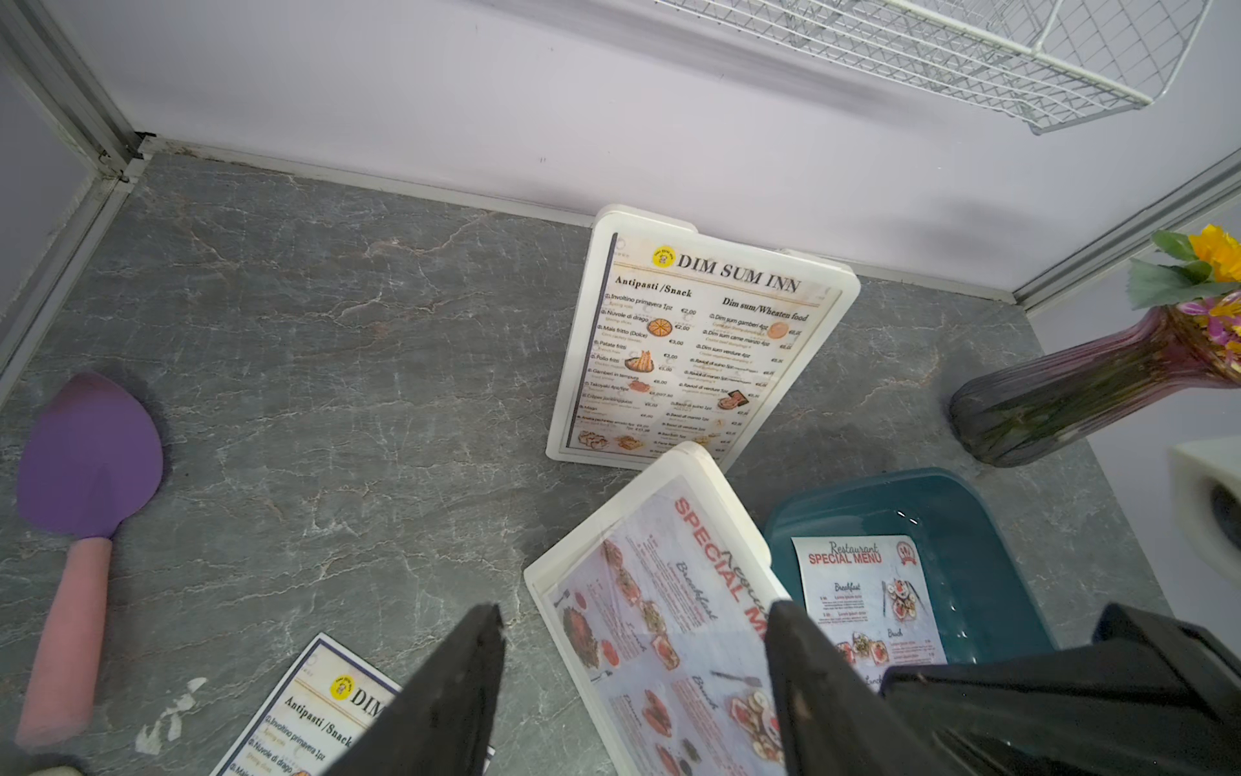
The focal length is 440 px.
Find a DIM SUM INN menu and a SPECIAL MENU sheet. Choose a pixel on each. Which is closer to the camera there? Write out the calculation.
DIM SUM INN menu: pixel (699, 343), depth ≈ 29.8 cm
SPECIAL MENU sheet: pixel (645, 605), depth ≈ 24.2 cm
Depths: 24.2 < 29.8
Closer: SPECIAL MENU sheet
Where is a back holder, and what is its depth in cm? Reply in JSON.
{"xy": [645, 218], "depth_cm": 23.3}
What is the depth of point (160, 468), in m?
0.303
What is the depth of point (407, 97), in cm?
41.3
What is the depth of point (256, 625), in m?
0.287
